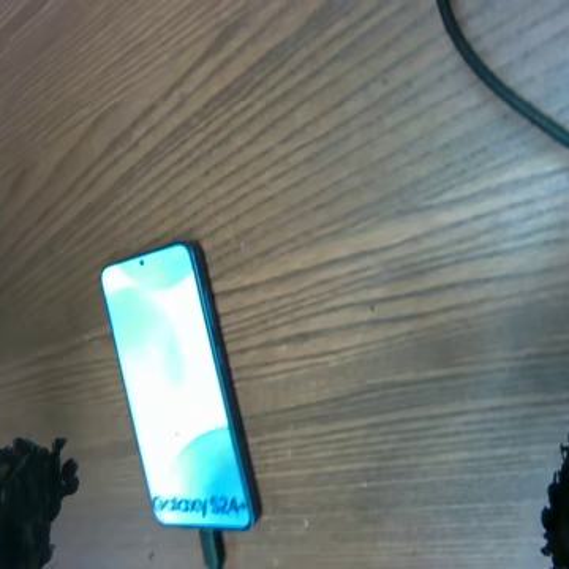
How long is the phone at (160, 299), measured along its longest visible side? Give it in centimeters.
15.9 centimeters

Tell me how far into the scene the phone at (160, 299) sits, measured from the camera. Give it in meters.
0.284 meters

